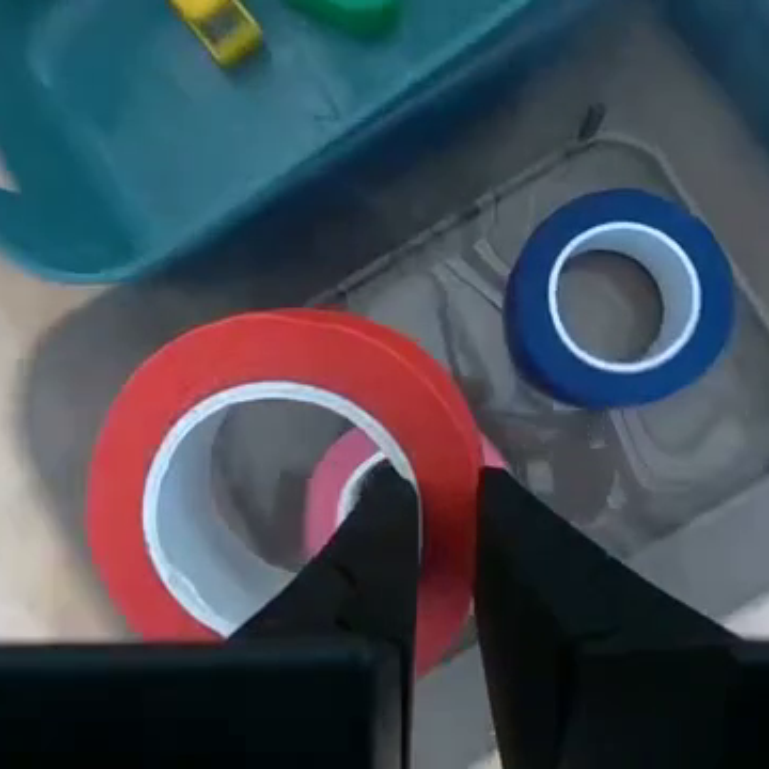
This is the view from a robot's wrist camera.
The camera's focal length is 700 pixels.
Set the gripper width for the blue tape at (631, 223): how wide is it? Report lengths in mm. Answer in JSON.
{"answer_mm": 61}
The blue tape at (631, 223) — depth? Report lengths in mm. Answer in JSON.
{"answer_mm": 192}
